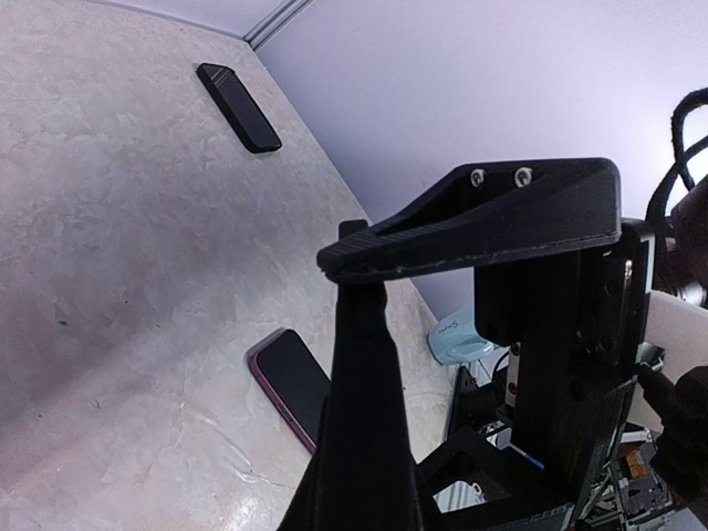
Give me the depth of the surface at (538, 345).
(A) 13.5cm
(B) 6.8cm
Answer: A
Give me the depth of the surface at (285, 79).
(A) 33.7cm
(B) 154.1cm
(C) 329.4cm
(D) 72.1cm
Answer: D
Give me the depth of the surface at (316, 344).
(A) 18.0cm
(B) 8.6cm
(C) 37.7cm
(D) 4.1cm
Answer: C
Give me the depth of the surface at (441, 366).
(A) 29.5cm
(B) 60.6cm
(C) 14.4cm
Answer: B
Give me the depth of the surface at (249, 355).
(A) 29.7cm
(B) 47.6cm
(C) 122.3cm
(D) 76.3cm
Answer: A
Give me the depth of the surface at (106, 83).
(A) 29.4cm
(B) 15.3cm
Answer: A
